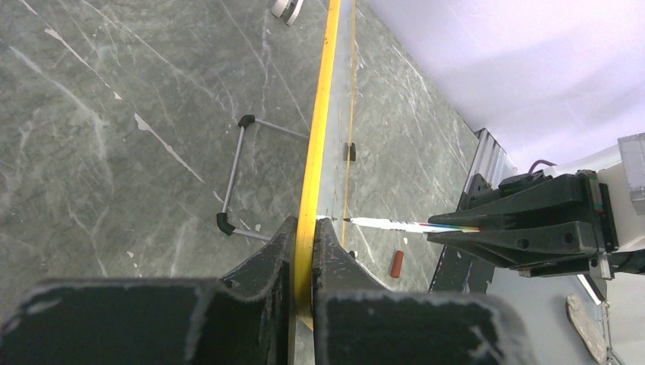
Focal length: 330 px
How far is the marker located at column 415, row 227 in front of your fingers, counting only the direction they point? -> About 8.2 cm.
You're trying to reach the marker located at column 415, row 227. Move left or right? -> Right.
